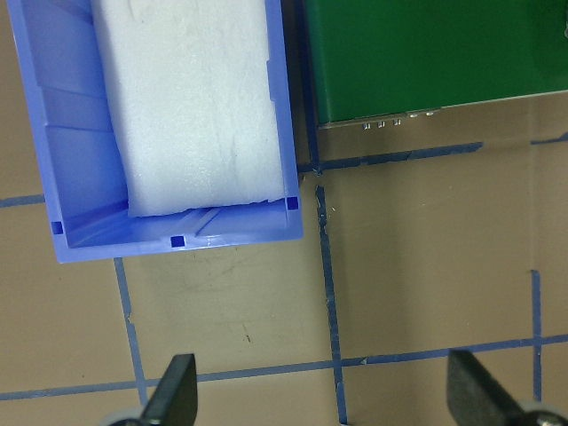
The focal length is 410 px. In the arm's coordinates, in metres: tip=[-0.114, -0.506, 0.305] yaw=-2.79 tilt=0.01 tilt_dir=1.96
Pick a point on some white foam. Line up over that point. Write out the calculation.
White foam: pixel (184, 61)
Spot straight below the gripper: (299, 231)
Gap right in the image ≈ -0.107 m
Gap up in the image ≈ 0.176 m
Image right, in the arm's axes = (cos(yaw), sin(yaw)) = (cos(-2.79), sin(-2.79)) = (-0.939, -0.344)
Image up, in the arm's axes = (-sin(yaw), cos(yaw)) = (0.344, -0.939)
Move = gap right · image right + gap up · image up = -0.107 · (-0.939, -0.344) + 0.176 · (0.344, -0.939) = (0.161, -0.128) m
Target = tip + move = (-0.114, -0.506) + (0.161, -0.128) = (0.047, -0.634) m
Length of the move = √(0.161² + (-0.128)²) = 0.206 m
Lined up already (within 0.02 m)? 0.206 ≥ 0.02, so no
